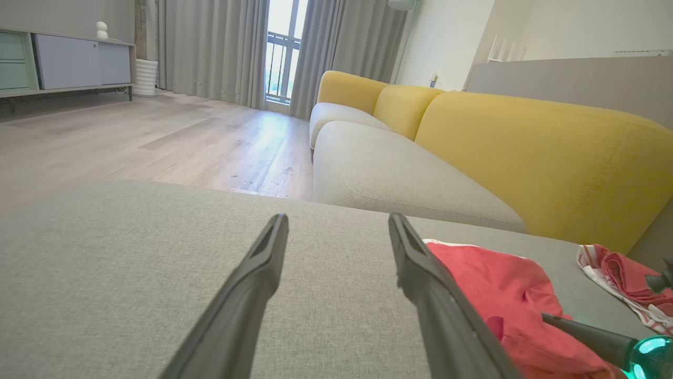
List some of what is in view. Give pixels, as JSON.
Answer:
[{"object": "garment", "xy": [489, 279]}]

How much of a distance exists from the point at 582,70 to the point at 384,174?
1.00 m

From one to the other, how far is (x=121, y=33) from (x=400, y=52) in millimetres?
3073

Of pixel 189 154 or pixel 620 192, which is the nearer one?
pixel 620 192

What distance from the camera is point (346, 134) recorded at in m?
1.16

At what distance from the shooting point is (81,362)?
14.9 cm

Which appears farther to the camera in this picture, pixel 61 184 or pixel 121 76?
pixel 121 76

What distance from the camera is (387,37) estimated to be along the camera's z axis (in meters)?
3.28

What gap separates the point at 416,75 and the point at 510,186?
7.281 feet

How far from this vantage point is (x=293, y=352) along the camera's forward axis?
18.4 cm

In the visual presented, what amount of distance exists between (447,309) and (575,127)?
3.006 ft

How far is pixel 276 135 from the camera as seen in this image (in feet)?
7.73

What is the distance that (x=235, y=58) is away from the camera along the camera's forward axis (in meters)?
3.26

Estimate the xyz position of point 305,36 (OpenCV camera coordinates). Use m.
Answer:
(-0.392, -2.083, 3.223)

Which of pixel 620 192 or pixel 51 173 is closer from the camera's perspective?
pixel 620 192

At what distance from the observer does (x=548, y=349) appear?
0.551ft

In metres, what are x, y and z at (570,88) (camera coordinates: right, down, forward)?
(0.971, -0.463, 1.017)

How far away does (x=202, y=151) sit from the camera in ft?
5.16
